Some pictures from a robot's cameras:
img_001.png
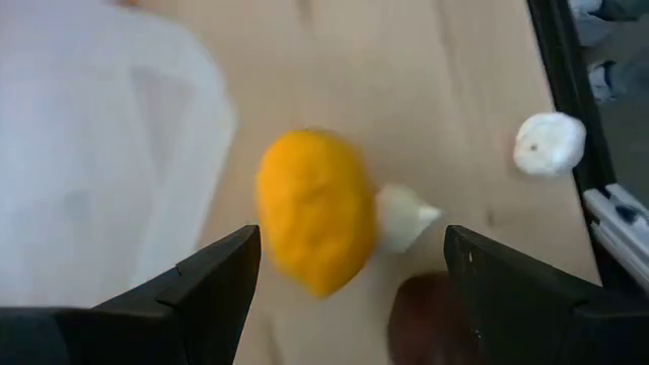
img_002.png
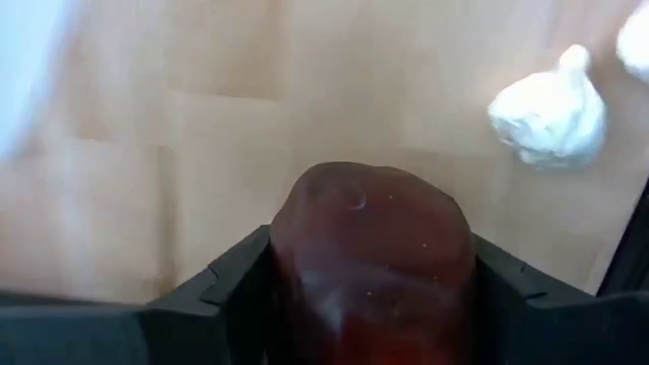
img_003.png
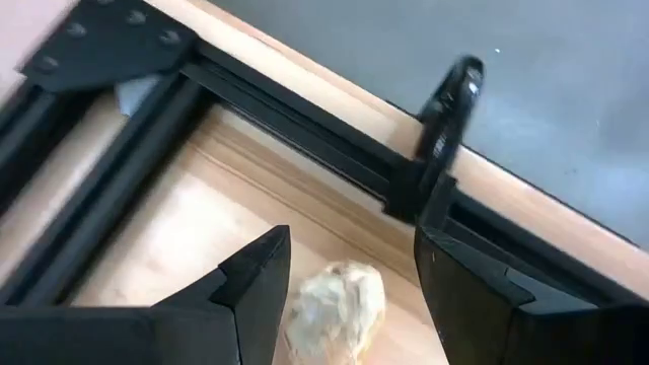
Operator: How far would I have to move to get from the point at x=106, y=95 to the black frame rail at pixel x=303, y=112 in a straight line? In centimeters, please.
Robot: 10.6
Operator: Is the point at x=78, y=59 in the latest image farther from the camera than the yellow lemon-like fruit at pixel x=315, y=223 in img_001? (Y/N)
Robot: Y
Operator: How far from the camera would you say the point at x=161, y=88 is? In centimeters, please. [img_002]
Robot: 12.7
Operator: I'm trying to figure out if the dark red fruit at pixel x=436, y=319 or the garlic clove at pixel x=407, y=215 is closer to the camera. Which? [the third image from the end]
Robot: dark red fruit
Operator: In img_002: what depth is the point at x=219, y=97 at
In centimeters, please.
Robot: 12.7
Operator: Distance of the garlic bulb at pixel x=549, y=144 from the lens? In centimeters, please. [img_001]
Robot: 15.9
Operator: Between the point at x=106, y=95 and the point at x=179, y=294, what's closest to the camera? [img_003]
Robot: point at x=179, y=294
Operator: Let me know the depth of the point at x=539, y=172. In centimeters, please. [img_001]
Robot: 16.3
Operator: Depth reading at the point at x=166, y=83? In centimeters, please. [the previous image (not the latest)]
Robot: 12.6
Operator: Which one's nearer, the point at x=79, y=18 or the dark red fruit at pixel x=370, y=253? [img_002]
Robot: dark red fruit at pixel x=370, y=253
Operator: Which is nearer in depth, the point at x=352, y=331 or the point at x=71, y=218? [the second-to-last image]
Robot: point at x=352, y=331
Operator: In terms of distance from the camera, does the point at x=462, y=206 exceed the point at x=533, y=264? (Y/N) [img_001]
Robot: Y
